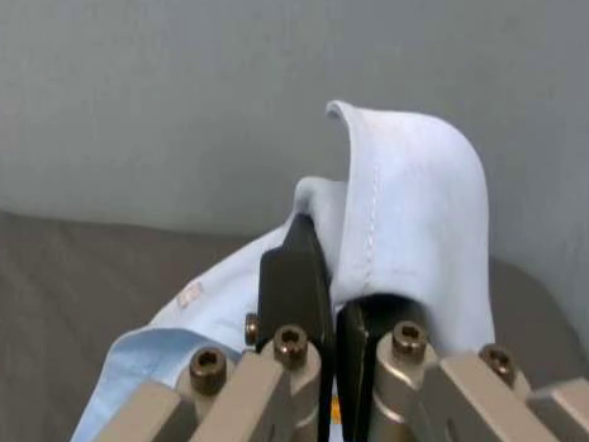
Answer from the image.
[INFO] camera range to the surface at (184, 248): 51.3 centimetres.
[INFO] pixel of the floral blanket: Not found.
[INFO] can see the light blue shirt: Yes.
